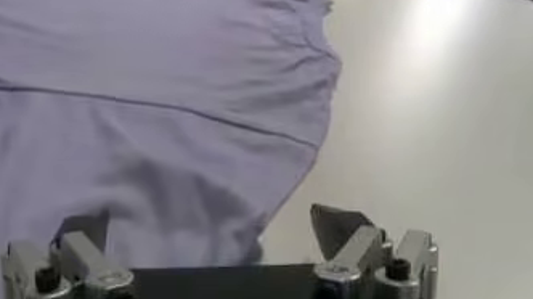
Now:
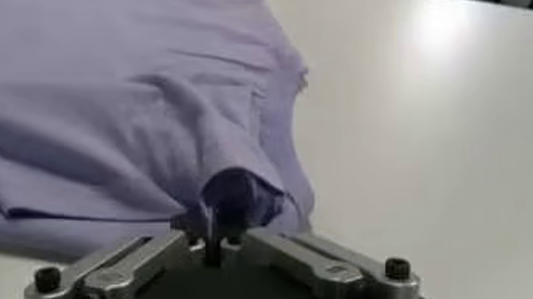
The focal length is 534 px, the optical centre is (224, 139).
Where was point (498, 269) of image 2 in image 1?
[474, 127]
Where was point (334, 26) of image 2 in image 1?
out of view
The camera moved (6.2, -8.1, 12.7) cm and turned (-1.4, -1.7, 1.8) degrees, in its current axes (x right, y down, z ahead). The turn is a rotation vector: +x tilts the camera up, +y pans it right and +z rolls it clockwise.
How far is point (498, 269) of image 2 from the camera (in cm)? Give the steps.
Match in image 1: (474, 127)
Lens distortion: small
With the camera's turn undone = (474, 127) rotated by (1.4, 1.7, -1.8) degrees = (493, 105)
Parallax in y = 105 - 269 = -164 px
Pixels from centre = 105 - 139 = -34 px
Depth = (focal length * move down - pixels from centre * move ahead) / parallax = (534 * (-8.1) - (-34) * 12.7) / (-164) = (-4325.4 - (-431.8)) / (-164) = -3893.6 / (-164) = 23.7 cm
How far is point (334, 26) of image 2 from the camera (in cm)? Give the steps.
Match in image 1: out of view, so can't triangulate
Depth by eye: about 42.3 cm
